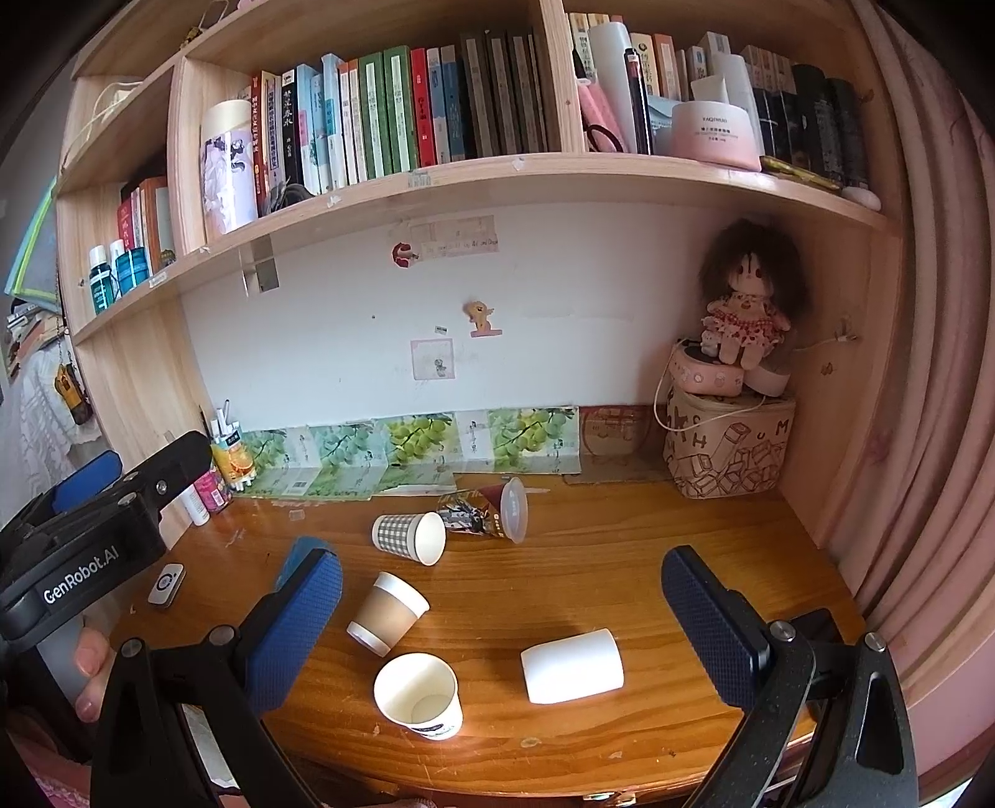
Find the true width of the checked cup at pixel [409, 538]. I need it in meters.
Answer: 0.058
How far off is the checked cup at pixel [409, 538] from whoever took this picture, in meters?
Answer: 0.467
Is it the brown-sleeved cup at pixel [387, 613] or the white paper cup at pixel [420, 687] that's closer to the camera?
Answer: white paper cup
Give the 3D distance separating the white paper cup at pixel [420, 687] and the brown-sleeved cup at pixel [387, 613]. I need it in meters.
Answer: 0.091
